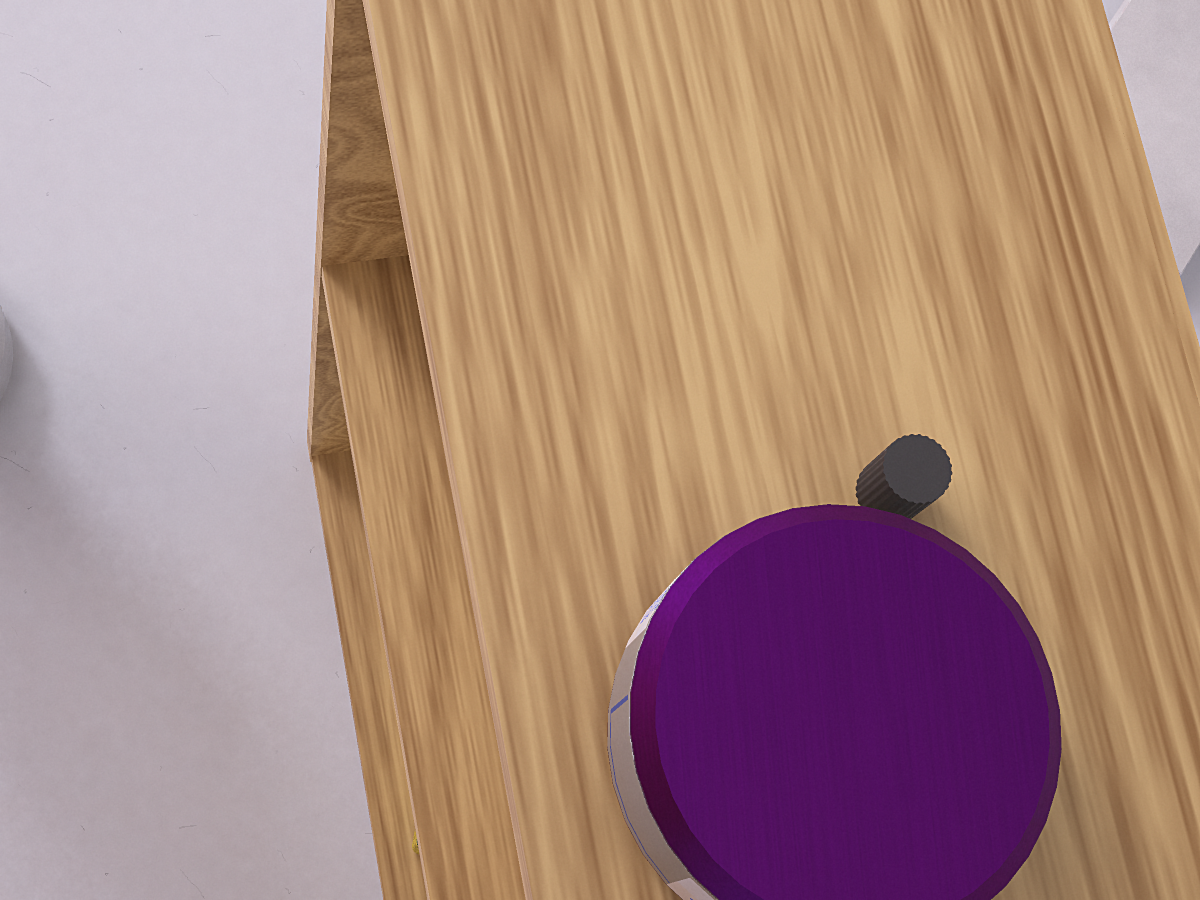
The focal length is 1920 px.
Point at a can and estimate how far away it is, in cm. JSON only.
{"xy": [835, 717], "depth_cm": 36.3}
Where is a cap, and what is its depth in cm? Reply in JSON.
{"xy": [905, 476], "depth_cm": 39.4}
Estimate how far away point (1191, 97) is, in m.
1.016
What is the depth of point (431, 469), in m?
0.659
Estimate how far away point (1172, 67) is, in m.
1.019
